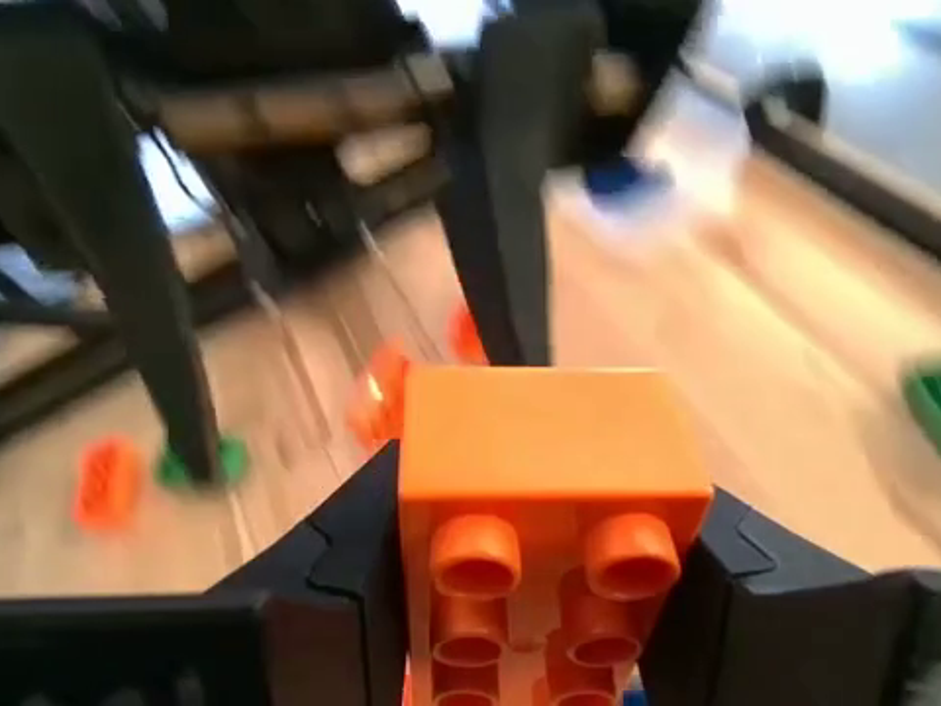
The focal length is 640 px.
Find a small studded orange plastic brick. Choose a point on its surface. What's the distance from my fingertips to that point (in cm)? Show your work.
Where the fingertips would meet: at (509, 463), depth ≈ 10.9 cm
Small studded orange plastic brick: at (555, 481), depth ≈ 6.7 cm
Ahead = object depth - fingertip depth = 6.7 - 10.9 = -4.2 cm
Right of the fingertips ≈ 0.1 cm
Down from the fingertips ≈ -0.5 cm
Straight-line distance = sqrt(ahead^2 + right^2 + down^2) = sqrt((-4.2)^2 + 0.1^2 + (-0.5)^2) = 4.2 cm
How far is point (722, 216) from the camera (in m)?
0.496
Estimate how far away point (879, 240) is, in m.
0.440
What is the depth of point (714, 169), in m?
0.528
